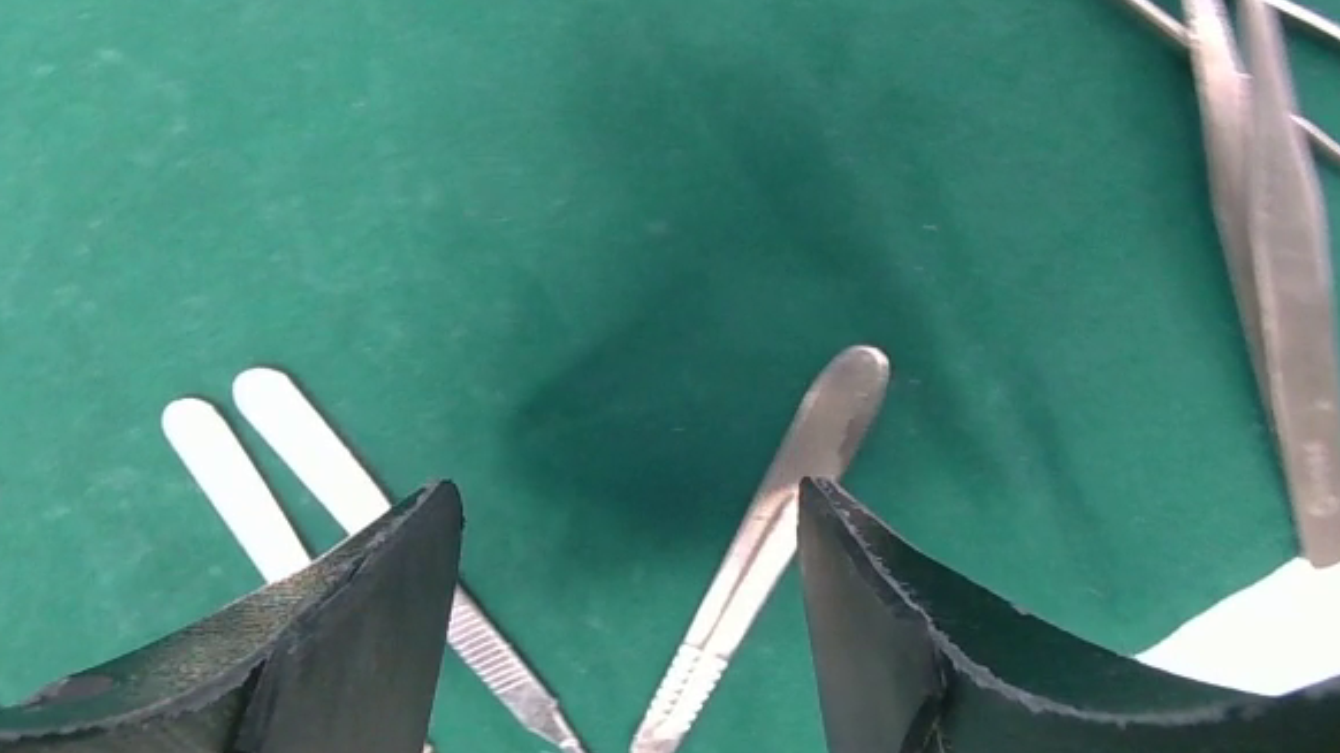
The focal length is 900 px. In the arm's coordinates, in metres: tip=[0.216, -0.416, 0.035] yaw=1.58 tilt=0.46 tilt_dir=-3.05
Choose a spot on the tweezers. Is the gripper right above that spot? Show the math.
Tweezers: pixel (1260, 169)
Where the gripper would land: (638, 442)
Offset right in the picture ≈ 0.095 m
Offset up in the picture ≈ 0.053 m
Picture right, in the arm's axes = (cos(yaw), sin(yaw)) = (cos(1.58), sin(1.58)) = (-0.009, 1.000)
Picture up, in the arm's axes = (-sin(yaw), cos(yaw)) = (-1.000, -0.009)
Move = offset right × picture right + offset up × picture up = 0.095 × (-0.009, 1.000) + 0.053 × (-1.000, -0.009) = (-0.054, 0.095) m
Goal = tip + move = (0.216, -0.416) + (-0.054, 0.095) = (0.162, -0.321) m
Distance to move = √((-0.054)² + 0.095²) = 0.109 m
Lined up (within 0.02 m)? 0.109 ≥ 0.02, so no
